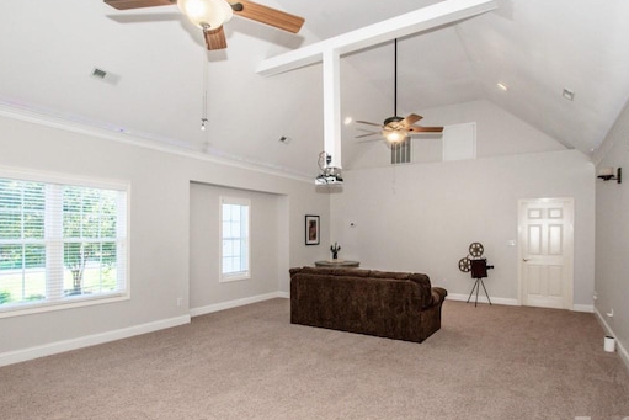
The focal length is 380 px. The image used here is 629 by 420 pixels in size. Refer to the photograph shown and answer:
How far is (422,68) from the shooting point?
21.6 feet

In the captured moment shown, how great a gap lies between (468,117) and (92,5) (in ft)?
22.4

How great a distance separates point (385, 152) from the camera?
353 inches

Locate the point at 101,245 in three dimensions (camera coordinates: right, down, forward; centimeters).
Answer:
(-273, 46, 480)

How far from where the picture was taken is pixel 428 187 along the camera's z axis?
27.2 feet

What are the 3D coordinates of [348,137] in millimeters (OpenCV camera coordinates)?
(739, -1559, 8317)

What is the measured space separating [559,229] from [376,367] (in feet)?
16.7

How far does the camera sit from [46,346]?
415 centimetres

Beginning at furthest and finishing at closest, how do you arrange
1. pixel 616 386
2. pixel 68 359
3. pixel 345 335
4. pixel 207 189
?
pixel 207 189
pixel 345 335
pixel 68 359
pixel 616 386

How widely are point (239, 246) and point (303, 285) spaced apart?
2264 mm

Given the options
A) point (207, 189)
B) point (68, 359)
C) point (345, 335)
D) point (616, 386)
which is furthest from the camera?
point (207, 189)

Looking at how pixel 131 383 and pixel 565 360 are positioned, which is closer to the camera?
pixel 131 383

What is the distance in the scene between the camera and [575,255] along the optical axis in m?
6.80

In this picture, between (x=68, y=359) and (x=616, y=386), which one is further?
(x=68, y=359)

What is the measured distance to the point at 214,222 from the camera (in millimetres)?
6812

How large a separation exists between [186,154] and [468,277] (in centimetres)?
586

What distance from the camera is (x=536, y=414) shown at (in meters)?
2.85

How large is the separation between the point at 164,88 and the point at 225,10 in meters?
2.71

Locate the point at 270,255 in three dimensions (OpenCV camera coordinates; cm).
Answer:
(-96, 99, 811)

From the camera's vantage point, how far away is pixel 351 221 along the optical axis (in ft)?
30.5

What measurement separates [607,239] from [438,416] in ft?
13.3

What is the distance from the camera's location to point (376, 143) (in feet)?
29.5
